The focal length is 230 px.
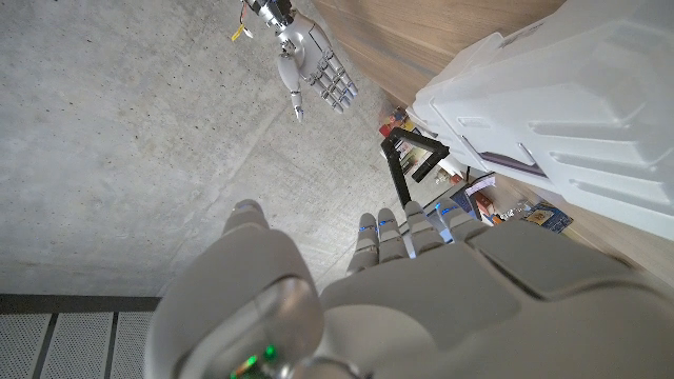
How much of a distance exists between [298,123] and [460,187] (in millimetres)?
729

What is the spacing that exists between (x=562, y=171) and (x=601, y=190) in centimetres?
2.6

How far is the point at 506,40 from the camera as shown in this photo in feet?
0.850

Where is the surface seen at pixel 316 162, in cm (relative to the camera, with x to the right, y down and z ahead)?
(-11.5, -18.9, 124.5)

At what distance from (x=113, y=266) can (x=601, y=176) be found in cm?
154.2

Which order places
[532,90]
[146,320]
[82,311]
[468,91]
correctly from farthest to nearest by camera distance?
[146,320]
[82,311]
[468,91]
[532,90]

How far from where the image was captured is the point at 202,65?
2.575 ft

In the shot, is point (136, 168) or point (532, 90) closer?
point (532, 90)

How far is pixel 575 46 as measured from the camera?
0.126 meters

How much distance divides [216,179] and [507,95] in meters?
1.103

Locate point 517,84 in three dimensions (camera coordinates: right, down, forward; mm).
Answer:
(122, -73, 159)

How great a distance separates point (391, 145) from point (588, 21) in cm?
82.1

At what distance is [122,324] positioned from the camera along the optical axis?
1117mm

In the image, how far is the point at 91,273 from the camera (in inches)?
40.90

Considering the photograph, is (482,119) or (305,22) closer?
(482,119)

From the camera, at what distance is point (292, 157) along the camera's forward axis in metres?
1.155

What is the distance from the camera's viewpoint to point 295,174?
1.230 meters

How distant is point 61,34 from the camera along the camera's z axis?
2.011 ft

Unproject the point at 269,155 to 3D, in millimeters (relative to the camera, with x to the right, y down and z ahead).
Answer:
(-323, -198, 1092)

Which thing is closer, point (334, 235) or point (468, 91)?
point (468, 91)

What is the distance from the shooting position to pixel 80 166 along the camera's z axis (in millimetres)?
794

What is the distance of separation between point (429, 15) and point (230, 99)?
763mm

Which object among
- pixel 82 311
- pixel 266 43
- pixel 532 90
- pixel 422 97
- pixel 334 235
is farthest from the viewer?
pixel 334 235
